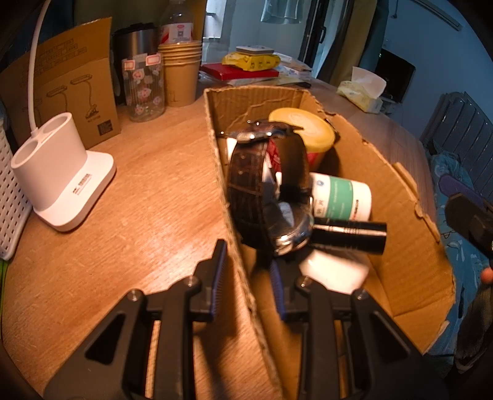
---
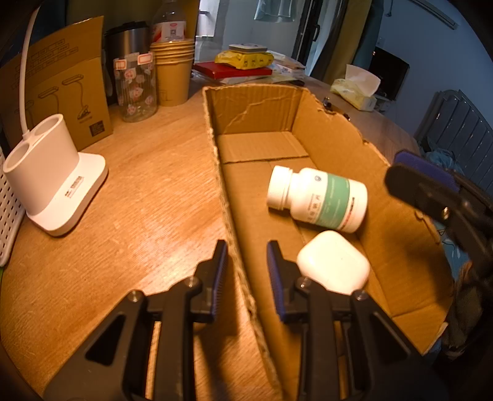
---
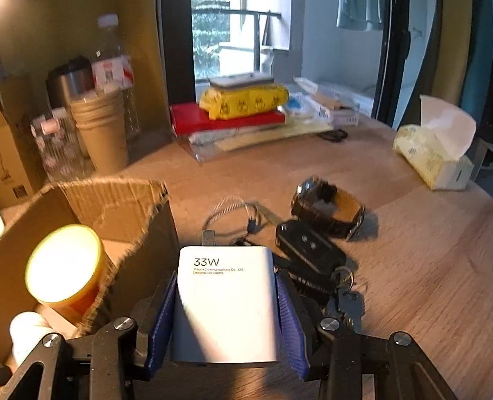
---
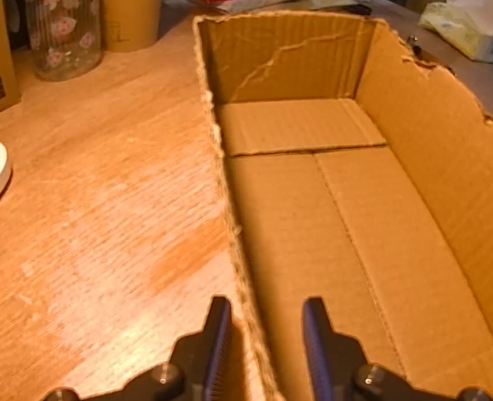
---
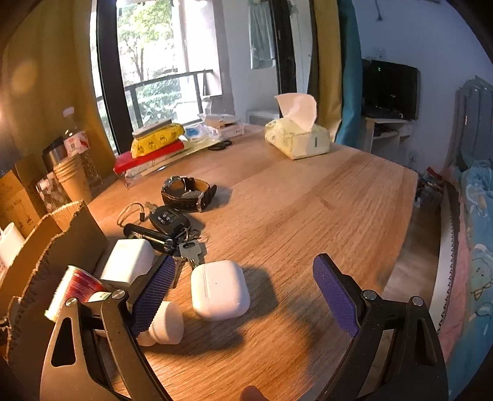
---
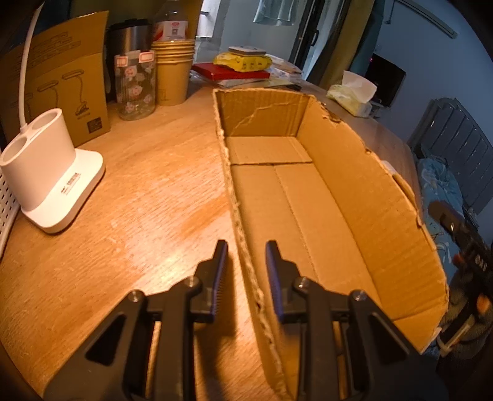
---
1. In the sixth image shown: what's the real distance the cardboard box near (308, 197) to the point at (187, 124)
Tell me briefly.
The distance is about 0.186 meters.
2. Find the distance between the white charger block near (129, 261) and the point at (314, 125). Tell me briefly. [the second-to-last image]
I get 0.361 meters.
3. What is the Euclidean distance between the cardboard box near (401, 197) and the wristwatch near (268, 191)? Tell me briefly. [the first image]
Estimated: 0.099 meters.
